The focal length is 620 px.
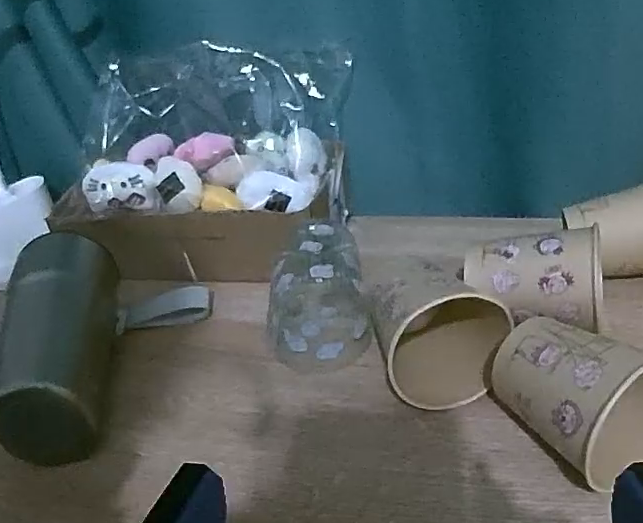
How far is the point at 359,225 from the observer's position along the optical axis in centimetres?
54.9

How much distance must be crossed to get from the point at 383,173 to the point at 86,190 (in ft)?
0.84

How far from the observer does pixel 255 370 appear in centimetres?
39.4

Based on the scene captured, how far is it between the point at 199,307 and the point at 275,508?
192 millimetres

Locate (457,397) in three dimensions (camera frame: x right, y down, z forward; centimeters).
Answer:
(7.5, 7.6, 33.4)

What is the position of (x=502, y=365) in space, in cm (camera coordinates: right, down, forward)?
(9.1, 5.2, 30.0)

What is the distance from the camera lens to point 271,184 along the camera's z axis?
48.1 centimetres

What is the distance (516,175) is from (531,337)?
0.24 m

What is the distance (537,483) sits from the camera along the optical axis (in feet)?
0.90

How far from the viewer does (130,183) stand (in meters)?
0.47

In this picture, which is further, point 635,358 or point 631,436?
point 631,436

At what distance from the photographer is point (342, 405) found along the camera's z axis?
35.2cm

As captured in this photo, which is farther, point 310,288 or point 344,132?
point 344,132

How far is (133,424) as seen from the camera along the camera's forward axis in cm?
36.7

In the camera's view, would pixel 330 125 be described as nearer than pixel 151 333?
No

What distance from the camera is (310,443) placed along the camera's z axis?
33.1 cm

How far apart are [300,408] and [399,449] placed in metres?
0.07
